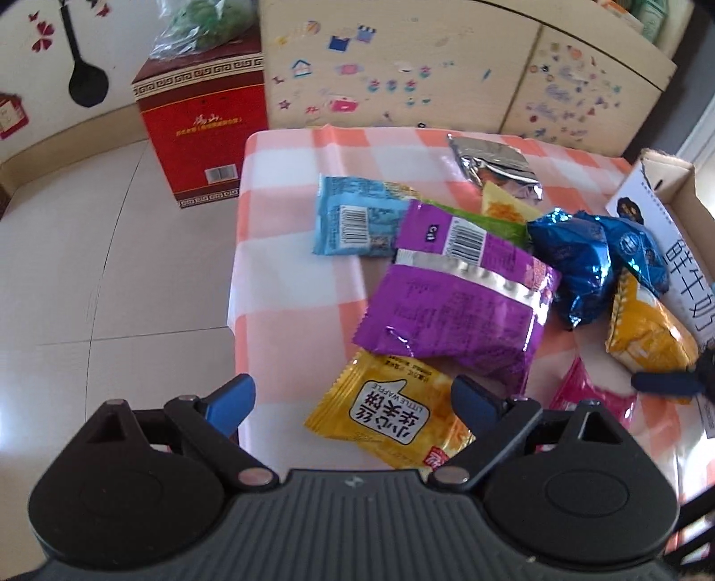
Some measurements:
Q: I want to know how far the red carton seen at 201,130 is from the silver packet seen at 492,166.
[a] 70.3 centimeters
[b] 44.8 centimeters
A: [b] 44.8 centimeters
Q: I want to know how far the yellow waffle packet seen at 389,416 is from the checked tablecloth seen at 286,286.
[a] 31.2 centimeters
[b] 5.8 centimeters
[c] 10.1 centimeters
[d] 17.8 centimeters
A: [c] 10.1 centimeters
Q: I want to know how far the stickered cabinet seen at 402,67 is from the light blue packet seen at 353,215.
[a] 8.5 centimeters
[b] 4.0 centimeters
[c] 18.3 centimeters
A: [c] 18.3 centimeters
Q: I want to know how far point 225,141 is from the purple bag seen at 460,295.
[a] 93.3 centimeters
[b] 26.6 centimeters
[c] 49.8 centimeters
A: [c] 49.8 centimeters
